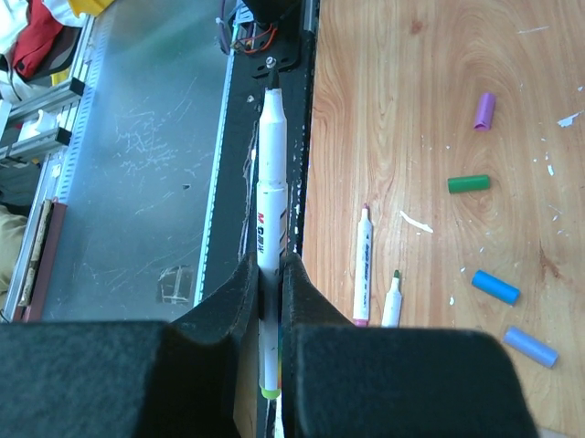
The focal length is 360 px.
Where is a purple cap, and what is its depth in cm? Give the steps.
Pixel: (484, 114)
Endpoints: (481, 131), (488, 93)
Span in pixels = √((488 − 481)² + (131 − 93)²) = 39 px
Actual span ≈ 3.2 cm
Distance = focal length × actual span ÷ span in pixels = 360 × 3.2 ÷ 39 = 29.5 cm
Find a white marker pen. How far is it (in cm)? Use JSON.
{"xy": [364, 227], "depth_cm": 32.5}
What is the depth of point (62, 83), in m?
0.69
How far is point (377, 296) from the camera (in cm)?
30.9
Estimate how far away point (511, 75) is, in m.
0.30
